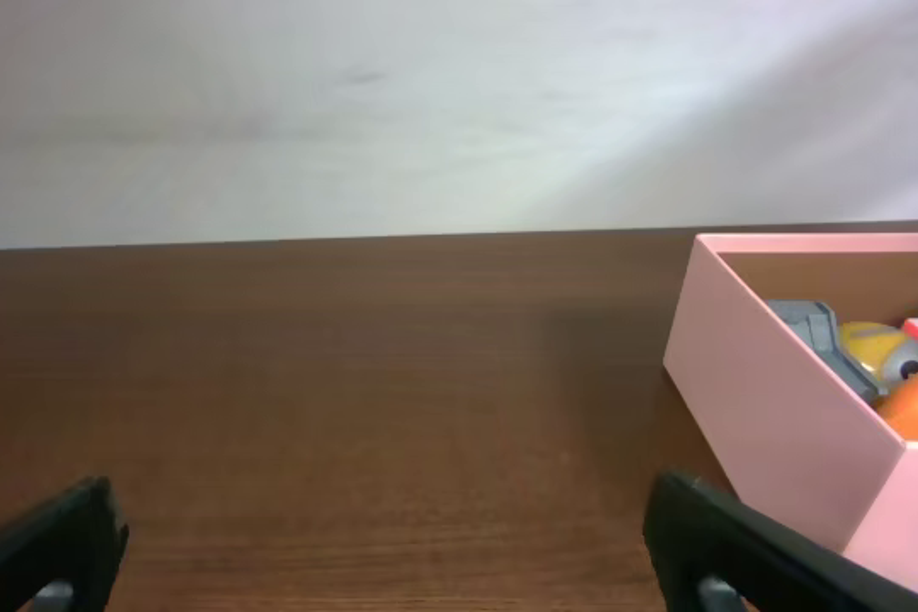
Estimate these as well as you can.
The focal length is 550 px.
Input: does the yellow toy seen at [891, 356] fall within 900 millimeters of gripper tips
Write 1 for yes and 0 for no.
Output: 1
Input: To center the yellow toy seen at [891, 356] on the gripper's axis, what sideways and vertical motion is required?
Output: right by 288 millimeters / down by 90 millimeters
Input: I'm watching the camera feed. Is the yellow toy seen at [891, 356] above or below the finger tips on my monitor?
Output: above
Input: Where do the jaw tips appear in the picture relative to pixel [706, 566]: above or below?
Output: above
